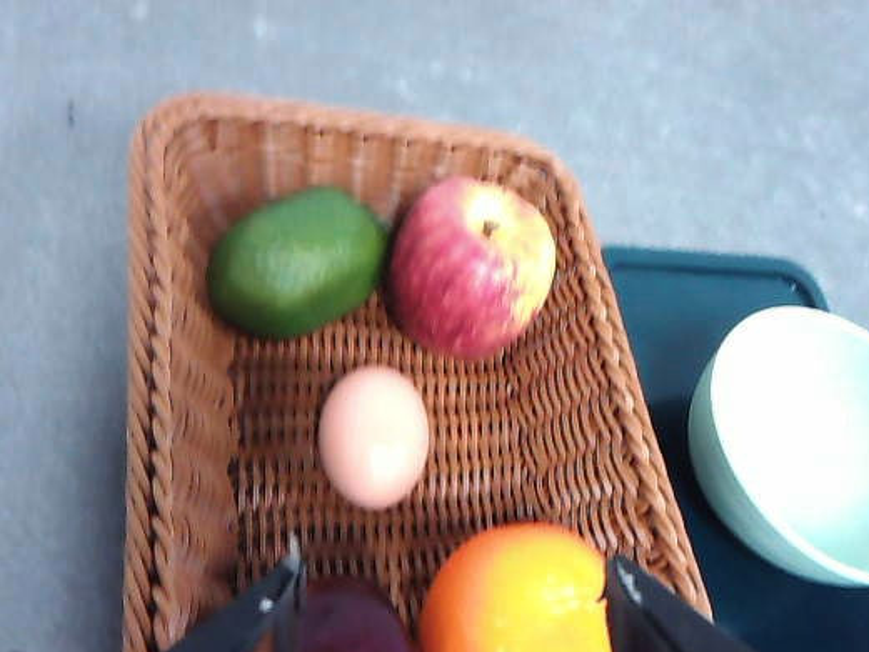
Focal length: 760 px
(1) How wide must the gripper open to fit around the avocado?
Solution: roughly 5.2 centimetres
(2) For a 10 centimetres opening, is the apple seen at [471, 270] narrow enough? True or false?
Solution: true
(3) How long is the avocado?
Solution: roughly 7.6 centimetres
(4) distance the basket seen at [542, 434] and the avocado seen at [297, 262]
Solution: roughly 13.2 centimetres
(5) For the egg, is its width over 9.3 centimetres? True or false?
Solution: false
